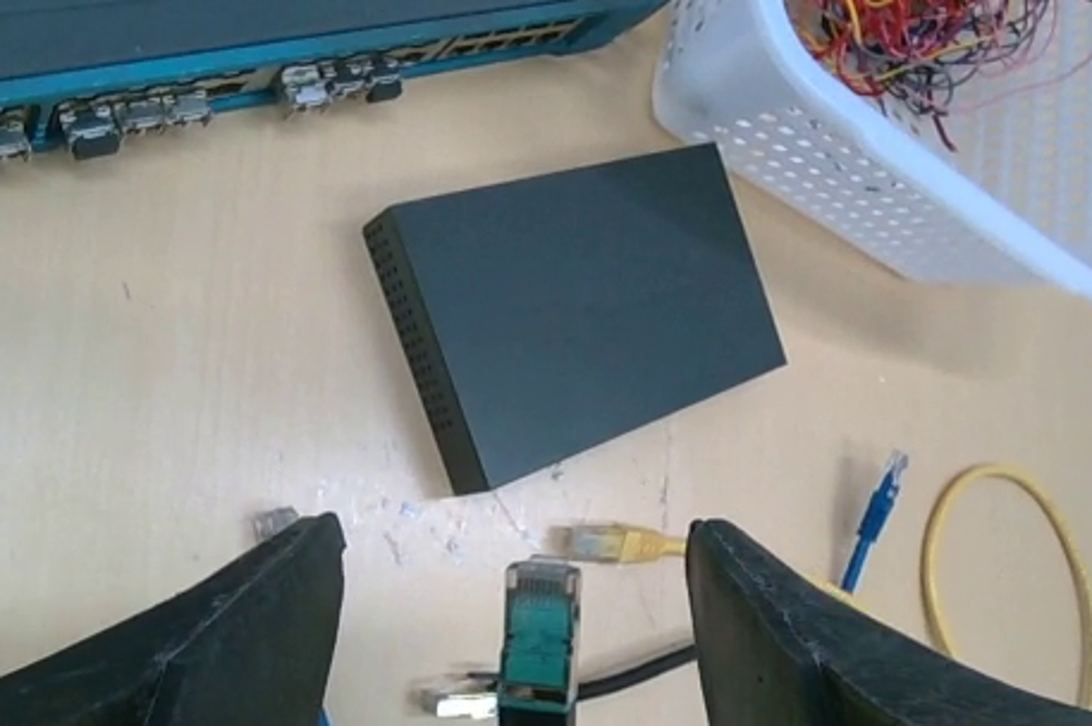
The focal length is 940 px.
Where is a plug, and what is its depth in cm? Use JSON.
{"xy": [538, 648], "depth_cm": 15.0}
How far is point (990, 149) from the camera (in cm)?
48.7
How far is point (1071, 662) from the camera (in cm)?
53.4
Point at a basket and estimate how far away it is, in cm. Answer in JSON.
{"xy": [856, 182], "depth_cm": 37.9}
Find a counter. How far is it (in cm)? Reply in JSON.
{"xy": [70, 397], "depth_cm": 26.5}
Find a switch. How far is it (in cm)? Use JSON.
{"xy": [593, 304], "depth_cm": 34.2}
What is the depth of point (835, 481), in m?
0.439
